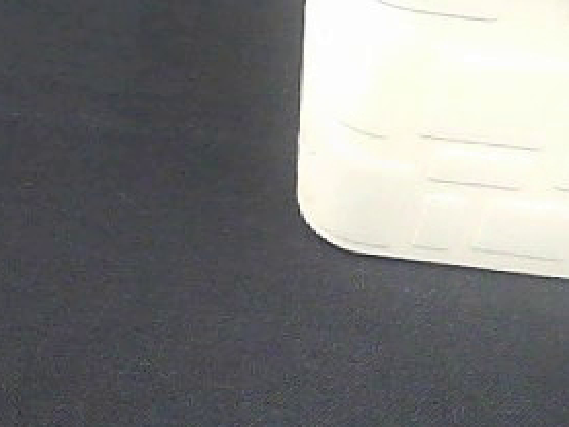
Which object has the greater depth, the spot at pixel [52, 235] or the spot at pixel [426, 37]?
The spot at pixel [52, 235].
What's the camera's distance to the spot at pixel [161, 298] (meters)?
0.427 meters.
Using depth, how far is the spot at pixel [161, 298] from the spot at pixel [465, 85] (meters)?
0.158 meters.
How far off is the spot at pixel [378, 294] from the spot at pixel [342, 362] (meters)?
0.039 meters.
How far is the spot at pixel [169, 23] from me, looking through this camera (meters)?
0.543 meters.
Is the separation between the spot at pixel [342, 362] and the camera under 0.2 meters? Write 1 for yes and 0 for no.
0
